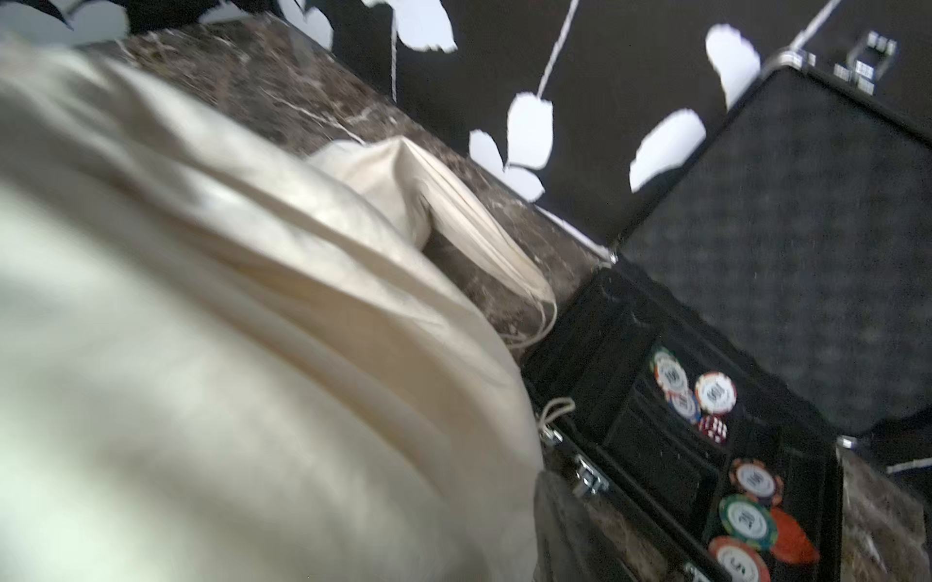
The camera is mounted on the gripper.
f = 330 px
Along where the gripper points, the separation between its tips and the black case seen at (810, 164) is 23 cm.
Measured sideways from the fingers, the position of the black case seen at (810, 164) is 29 cm right.
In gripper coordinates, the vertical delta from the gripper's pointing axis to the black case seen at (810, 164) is 6 cm up.
